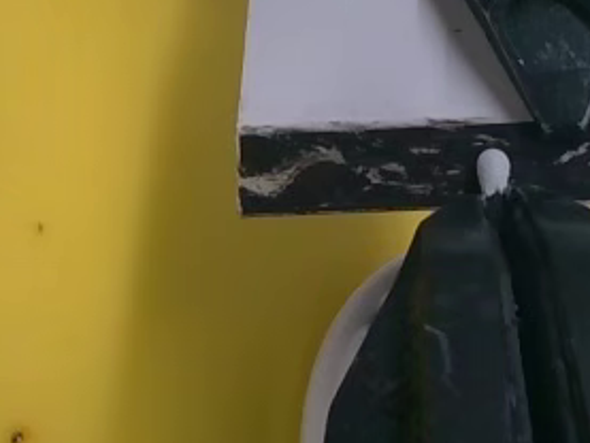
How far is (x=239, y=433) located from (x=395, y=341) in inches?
5.14

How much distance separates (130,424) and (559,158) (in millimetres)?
115

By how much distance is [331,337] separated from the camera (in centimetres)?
21.0

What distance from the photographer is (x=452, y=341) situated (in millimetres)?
68

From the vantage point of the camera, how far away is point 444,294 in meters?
0.073

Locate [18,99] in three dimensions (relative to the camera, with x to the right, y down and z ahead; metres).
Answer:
(-0.061, -0.028, 0.196)

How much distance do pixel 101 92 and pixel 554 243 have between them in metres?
0.151

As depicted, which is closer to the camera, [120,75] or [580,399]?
[580,399]

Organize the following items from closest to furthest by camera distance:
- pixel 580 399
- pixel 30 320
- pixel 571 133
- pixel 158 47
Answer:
pixel 580 399
pixel 571 133
pixel 30 320
pixel 158 47

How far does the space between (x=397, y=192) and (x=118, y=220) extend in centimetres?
9.9

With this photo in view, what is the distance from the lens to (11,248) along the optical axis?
0.184 m

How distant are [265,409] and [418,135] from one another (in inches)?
4.21

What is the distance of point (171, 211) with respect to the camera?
0.674 feet

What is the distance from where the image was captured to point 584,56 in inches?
4.12

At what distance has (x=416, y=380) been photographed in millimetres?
67

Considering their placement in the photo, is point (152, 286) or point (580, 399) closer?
point (580, 399)

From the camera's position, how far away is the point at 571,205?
86 mm

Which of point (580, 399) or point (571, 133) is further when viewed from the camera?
point (571, 133)

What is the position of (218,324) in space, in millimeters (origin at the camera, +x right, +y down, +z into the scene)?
(-17, 24, 202)

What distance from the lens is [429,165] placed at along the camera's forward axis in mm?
113

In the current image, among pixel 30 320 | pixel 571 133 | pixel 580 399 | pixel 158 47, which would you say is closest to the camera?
pixel 580 399

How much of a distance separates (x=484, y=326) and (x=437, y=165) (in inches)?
1.82

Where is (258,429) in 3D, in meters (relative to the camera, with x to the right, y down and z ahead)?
(-0.007, 0.047, 0.198)
